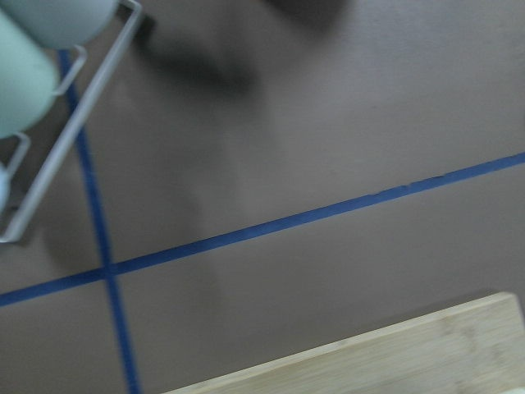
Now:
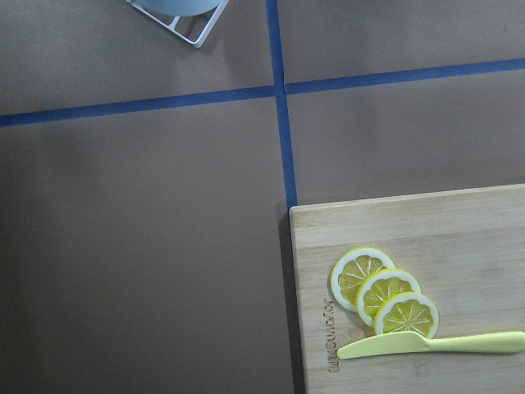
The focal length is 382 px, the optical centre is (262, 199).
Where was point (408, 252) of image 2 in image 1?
out of view
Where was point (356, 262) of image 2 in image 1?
out of view
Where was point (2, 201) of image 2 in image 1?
out of view
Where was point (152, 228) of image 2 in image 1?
out of view
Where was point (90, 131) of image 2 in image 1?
out of view
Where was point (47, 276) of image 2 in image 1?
out of view
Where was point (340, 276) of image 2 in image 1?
out of view
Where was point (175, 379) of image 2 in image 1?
out of view
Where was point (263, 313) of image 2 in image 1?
out of view
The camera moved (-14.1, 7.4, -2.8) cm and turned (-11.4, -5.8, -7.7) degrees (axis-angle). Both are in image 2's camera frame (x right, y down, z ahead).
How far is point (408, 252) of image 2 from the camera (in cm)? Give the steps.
Match in image 1: out of view, so can't triangulate
Depth by eye ≈ 34.1 cm
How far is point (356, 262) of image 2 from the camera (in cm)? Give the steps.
Match in image 1: out of view, so can't triangulate
Depth by eye ≈ 33.9 cm
